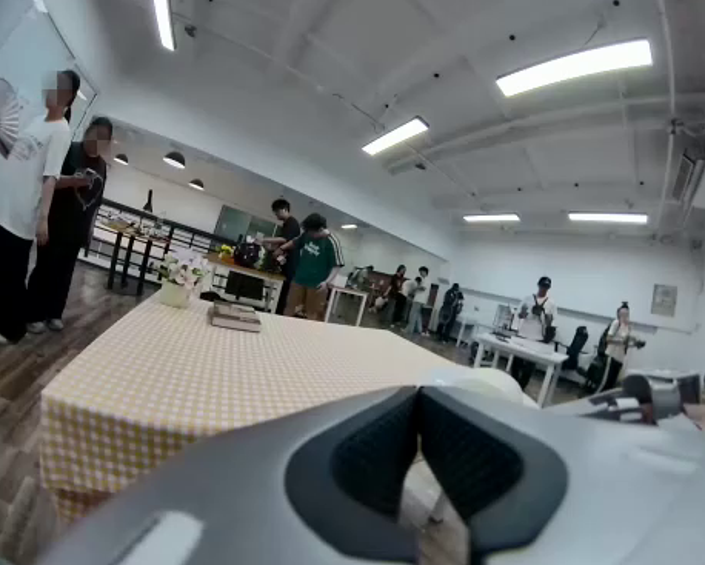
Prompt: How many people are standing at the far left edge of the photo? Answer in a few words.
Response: Two people

Prompt: Between the spot at column 214, row 230 and the spot at column 374, row 351, which is at greater depth?
Response: the spot at column 214, row 230

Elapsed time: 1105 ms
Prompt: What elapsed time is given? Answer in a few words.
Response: 1105 ms

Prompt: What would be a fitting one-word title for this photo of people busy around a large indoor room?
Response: Workshop

Prompt: depth from camera for the table @ column 207, row 371
Response: ~0.46 m

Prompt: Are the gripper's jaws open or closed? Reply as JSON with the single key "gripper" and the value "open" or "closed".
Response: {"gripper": "closed"}

Prompt: Estimate the camera's range to the spot at column 551, row 145.
Response: ~2.14 m

Prompt: Is the spot at column 585, row 134 nearer the camera than the spot at column 222, row 145, or is it the reverse?
Response: the spot at column 585, row 134

